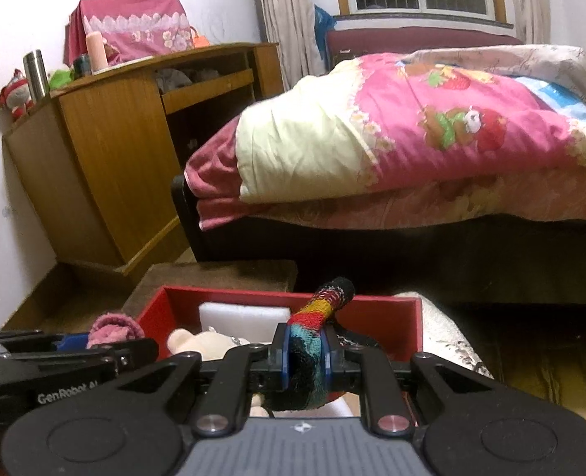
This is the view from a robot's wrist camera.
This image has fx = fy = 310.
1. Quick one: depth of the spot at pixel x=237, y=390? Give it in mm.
68 millimeters.
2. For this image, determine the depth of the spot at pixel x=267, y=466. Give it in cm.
4.2 centimeters.
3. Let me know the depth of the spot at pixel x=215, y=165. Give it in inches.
17.3 inches.
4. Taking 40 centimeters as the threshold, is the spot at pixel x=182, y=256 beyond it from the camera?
Yes.
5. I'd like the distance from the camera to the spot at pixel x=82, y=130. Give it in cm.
57.9 centimeters.
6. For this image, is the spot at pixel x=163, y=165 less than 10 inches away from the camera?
No.
